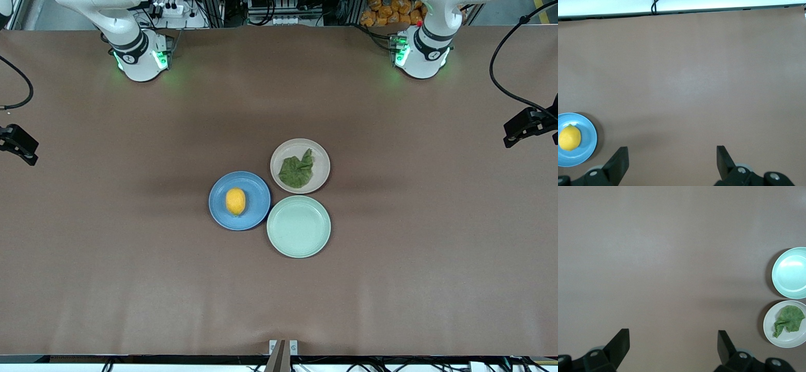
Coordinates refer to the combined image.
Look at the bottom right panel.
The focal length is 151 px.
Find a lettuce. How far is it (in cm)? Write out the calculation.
Position in the image: (788, 319)
Edge pixels: (777, 317), (798, 328)
Size in the image = sqrt((798 - 777)^2 + (328 - 317)^2) = 24 px
Real size: about 9.4 cm
Distance from the camera = focal length * real size / size in the image = 151 * 9.4 / 24 = 59.1 cm
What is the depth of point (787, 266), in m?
0.581
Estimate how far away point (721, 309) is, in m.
0.619
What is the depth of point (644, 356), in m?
0.654
